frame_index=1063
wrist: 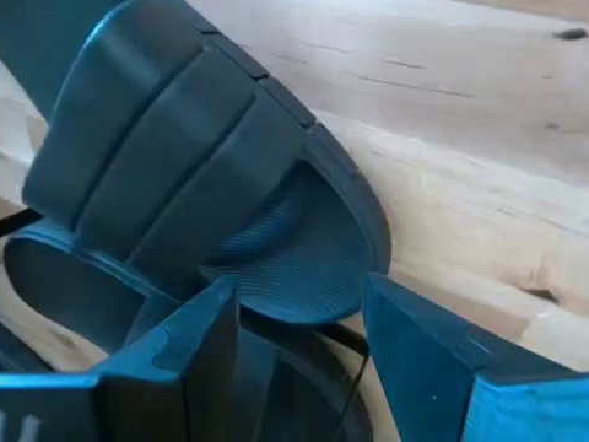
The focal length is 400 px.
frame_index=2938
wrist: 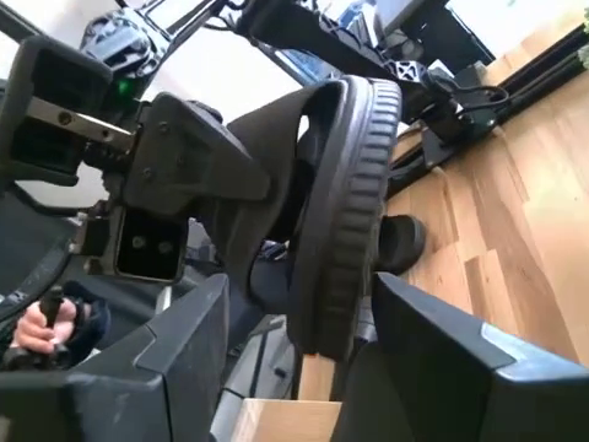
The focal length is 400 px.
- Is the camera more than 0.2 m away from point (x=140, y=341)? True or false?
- False
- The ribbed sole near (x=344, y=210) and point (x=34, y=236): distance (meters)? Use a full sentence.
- The direct distance between the ribbed sole near (x=344, y=210) and point (x=34, y=236) works out to 2.442 m.
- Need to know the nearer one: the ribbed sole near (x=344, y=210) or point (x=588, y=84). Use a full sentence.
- Of the ribbed sole near (x=344, y=210) and point (x=588, y=84), the shallower in depth is the ribbed sole near (x=344, y=210).
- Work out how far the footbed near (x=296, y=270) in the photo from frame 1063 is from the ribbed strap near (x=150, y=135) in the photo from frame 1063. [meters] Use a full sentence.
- The footbed near (x=296, y=270) in the photo from frame 1063 and the ribbed strap near (x=150, y=135) in the photo from frame 1063 are 0.078 m apart.
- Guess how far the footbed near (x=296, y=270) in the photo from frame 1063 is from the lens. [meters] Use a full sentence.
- From the lens, the footbed near (x=296, y=270) in the photo from frame 1063 is about 0.166 m away.
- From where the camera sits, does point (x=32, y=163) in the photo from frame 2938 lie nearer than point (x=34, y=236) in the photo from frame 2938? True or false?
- True
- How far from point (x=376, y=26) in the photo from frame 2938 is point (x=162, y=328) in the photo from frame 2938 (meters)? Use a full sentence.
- The vector from point (x=162, y=328) in the photo from frame 2938 to point (x=376, y=26) in the photo from frame 2938 has a length of 1.106 m.
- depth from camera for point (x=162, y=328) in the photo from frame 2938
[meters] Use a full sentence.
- The camera is separated from point (x=162, y=328) in the photo from frame 2938 by 0.071 m.
